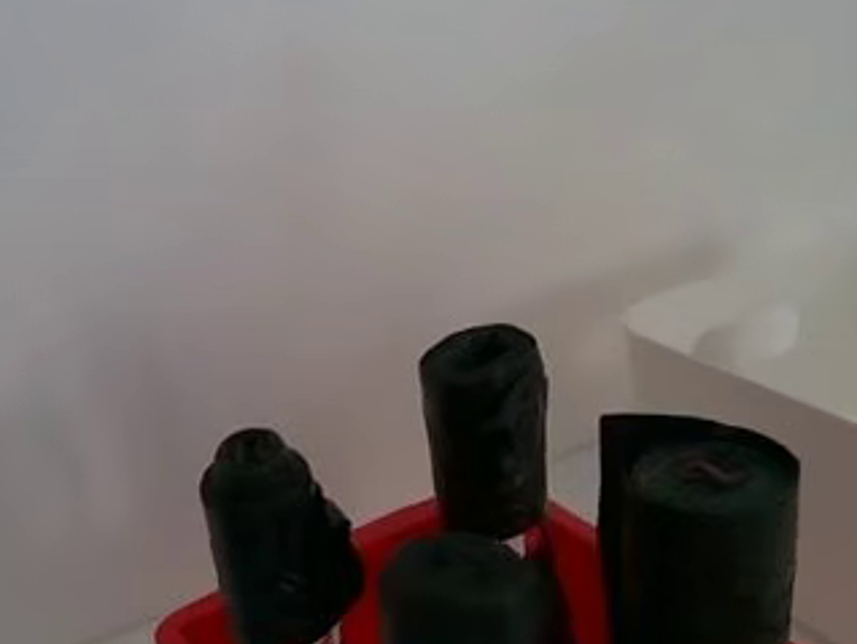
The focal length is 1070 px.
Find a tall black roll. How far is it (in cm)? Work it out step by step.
Position in the image: (699, 497)
Endpoints: (609, 612), (787, 620)
Size in pixels = √((787 − 609)² + (620 − 612)²) = 178 px
Physical size ≈ 4.8 cm
Depth = focal length × physical size / size in pixels = 1070 × 4.8 / 178 = 28.9 cm
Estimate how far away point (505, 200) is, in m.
0.548
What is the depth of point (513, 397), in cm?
36.4
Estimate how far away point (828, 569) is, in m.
0.430
